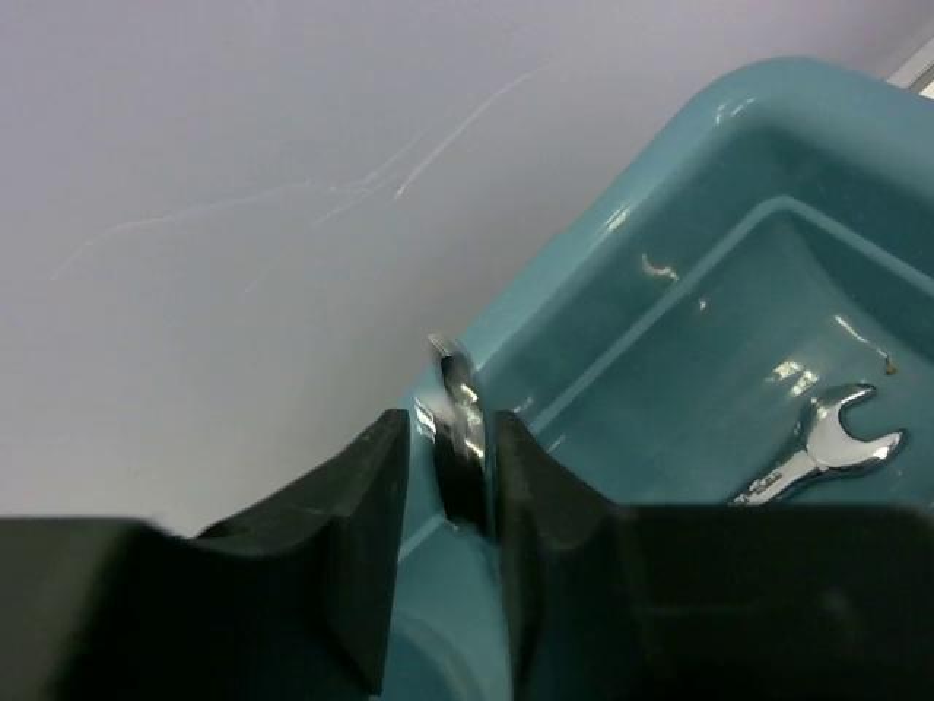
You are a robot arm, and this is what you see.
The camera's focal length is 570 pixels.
Tell me the distance from the camera to the wrench at pixel x=822, y=449.
202 mm

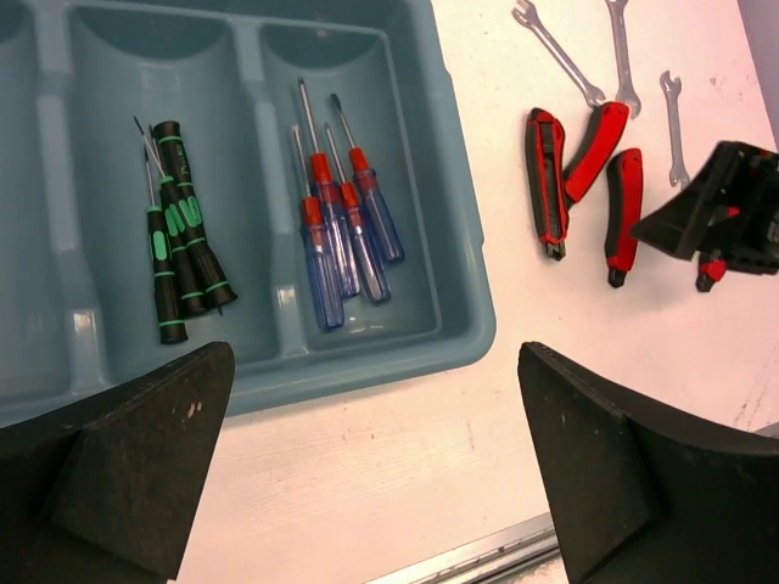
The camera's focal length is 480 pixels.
Tell me the distance from the camera to the blue screwdriver at pixel x=323, y=274.
362 mm

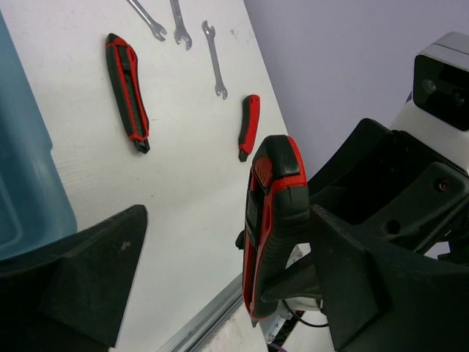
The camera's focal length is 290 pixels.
Tell me the distance from the camera to the handle at pixel x=121, y=56.
362 mm

